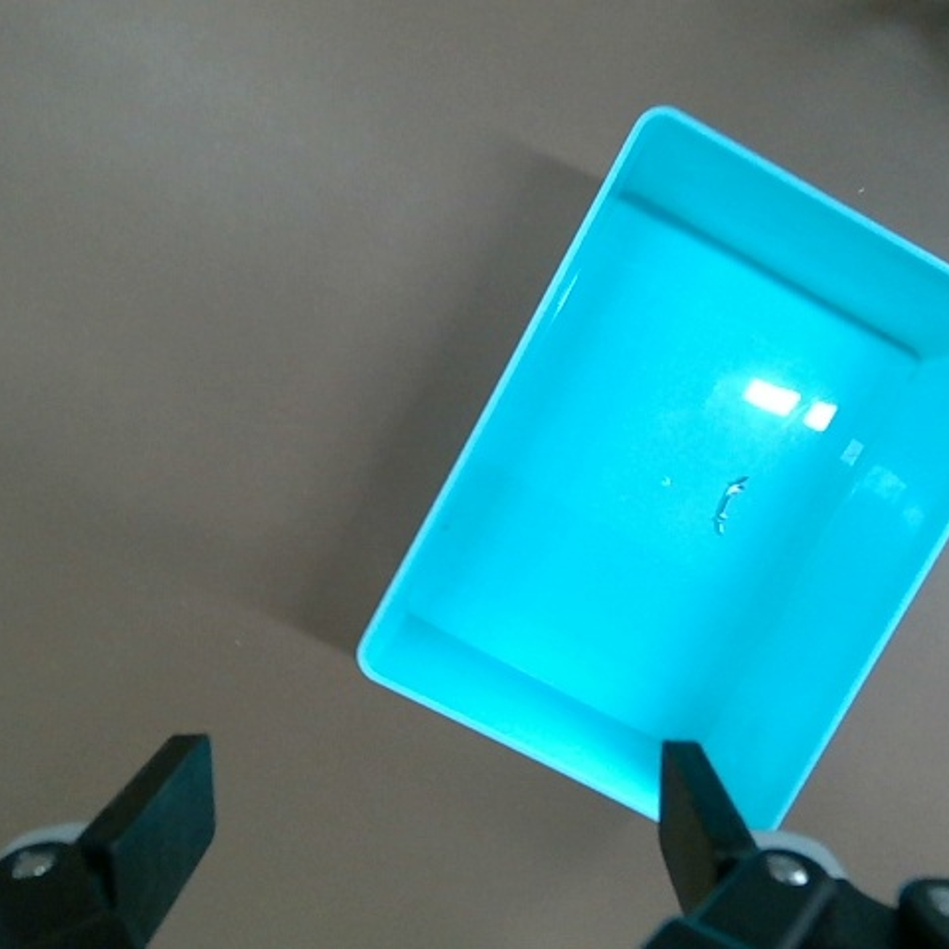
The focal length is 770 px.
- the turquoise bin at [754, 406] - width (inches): 10
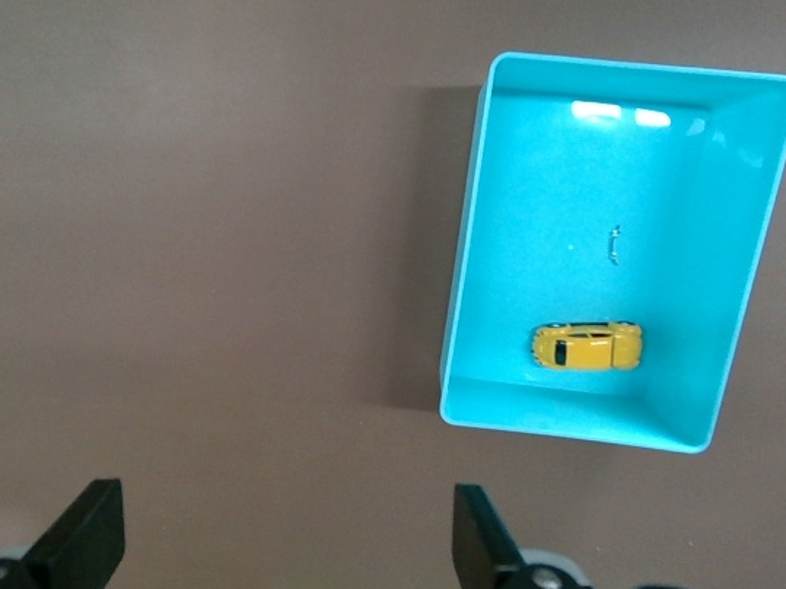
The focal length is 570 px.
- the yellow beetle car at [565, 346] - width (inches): 2
